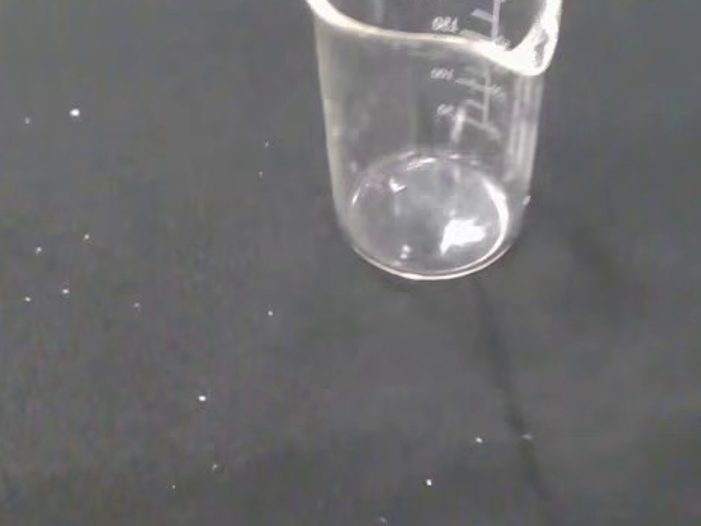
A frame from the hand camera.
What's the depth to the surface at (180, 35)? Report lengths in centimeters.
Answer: Maybe 37.8 centimeters.
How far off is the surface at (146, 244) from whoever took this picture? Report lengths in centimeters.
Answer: 30.9 centimeters, roughly.
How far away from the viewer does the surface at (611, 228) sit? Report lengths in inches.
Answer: I'd say 12.0 inches.
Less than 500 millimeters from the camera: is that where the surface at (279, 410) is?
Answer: Yes.
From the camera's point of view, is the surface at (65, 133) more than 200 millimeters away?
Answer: Yes.
